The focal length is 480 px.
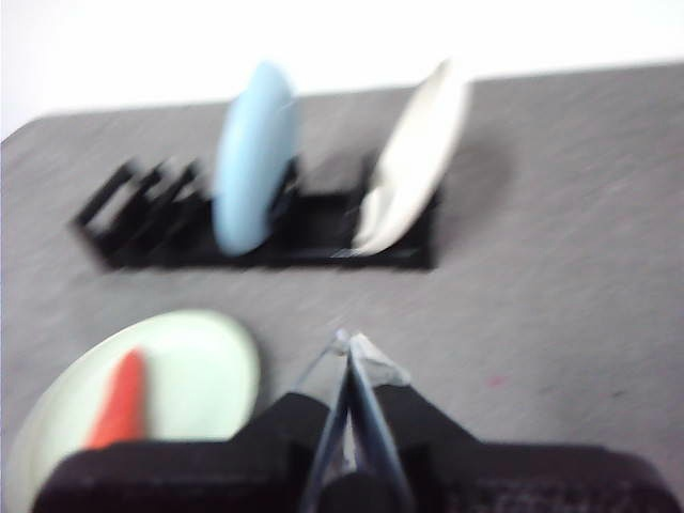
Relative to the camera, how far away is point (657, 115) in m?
0.60

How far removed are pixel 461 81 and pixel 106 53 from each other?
70.8 cm

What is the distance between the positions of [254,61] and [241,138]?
0.45 m

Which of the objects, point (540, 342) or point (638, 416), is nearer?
point (638, 416)

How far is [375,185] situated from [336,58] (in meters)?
0.33

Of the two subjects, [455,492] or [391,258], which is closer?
[455,492]

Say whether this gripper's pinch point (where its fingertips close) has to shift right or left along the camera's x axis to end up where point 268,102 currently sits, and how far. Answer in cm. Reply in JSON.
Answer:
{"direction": "left", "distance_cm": 7.1}

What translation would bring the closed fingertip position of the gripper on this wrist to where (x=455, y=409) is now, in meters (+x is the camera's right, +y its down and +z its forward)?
(0.083, 0.096, 0.247)

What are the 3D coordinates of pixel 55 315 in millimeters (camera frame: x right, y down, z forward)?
(-329, 68, 540)

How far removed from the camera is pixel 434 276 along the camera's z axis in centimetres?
48.2

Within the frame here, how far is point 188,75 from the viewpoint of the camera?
83.3 cm

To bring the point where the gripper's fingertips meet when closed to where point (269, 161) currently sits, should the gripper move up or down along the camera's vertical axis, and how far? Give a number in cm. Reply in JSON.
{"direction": "up", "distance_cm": 11.5}

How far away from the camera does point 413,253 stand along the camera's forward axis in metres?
0.48

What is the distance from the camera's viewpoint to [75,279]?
57.8 centimetres

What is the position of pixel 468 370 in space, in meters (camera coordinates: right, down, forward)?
(0.099, 0.097, 0.403)

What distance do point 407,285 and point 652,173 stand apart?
0.988ft

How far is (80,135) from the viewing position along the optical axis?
857 mm

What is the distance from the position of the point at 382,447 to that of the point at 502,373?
33.9cm

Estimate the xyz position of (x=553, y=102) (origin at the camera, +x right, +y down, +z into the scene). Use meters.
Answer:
(0.277, -0.209, 0.662)

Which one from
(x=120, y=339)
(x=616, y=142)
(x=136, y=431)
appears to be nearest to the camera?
(x=136, y=431)

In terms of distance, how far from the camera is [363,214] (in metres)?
0.51

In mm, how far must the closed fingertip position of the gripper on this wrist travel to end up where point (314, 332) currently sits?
331

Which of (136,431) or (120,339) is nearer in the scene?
(136,431)

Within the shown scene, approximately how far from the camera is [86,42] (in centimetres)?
82.2

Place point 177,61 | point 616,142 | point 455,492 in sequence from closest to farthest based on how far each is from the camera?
point 455,492 → point 616,142 → point 177,61

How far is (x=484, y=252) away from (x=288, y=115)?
9.49 inches

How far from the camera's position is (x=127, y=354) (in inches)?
18.48
